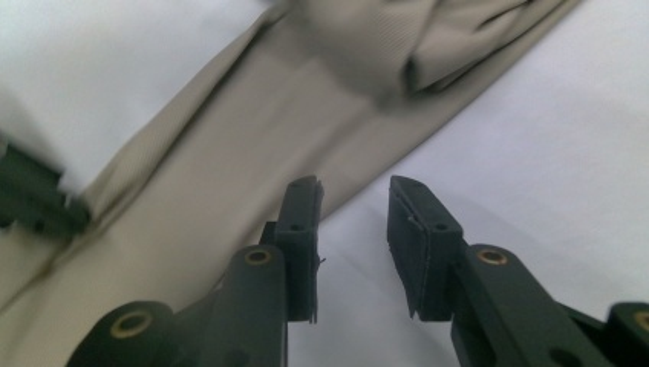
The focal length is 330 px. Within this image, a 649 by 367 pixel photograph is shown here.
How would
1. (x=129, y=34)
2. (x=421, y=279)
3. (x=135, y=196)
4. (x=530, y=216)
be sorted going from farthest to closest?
(x=129, y=34)
(x=135, y=196)
(x=530, y=216)
(x=421, y=279)

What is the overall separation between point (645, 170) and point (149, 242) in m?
0.198

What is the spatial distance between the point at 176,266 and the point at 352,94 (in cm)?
10.6

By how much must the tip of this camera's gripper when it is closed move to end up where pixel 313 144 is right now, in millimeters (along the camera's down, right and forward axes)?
(-23, -13, 29)

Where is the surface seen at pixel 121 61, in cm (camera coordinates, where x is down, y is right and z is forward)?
(-6.9, -11.5, 18.8)

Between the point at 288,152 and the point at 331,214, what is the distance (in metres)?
0.034

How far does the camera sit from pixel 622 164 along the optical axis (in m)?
0.125

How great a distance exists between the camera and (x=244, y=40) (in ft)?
0.560

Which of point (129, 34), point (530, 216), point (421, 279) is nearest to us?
point (421, 279)

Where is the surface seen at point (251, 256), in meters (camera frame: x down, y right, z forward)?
(0.016, -0.015, 0.071)

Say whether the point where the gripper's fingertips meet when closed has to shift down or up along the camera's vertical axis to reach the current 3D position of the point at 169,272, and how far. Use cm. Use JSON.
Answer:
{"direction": "down", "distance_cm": 3.0}

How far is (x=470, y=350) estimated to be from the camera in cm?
6.5

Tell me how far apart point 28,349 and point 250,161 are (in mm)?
135

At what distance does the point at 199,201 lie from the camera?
5.61 inches

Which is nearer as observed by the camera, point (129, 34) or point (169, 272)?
point (169, 272)

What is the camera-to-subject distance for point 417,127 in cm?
14.2

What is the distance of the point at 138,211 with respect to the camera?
0.498 feet

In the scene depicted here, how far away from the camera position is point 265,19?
0.179 m

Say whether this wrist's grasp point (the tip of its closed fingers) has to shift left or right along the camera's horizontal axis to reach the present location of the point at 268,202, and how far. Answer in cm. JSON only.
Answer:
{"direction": "left", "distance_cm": 3.1}

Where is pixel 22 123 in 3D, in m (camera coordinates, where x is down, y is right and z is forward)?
(-0.033, -0.165, 0.180)

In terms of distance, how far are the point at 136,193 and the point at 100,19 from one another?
133 millimetres

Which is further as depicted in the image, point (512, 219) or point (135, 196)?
point (135, 196)

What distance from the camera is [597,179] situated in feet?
0.408

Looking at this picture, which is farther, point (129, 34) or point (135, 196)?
point (129, 34)

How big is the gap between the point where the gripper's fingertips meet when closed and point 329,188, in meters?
0.019

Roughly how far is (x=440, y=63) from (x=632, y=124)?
0.255ft

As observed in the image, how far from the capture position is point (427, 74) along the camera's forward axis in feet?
0.487
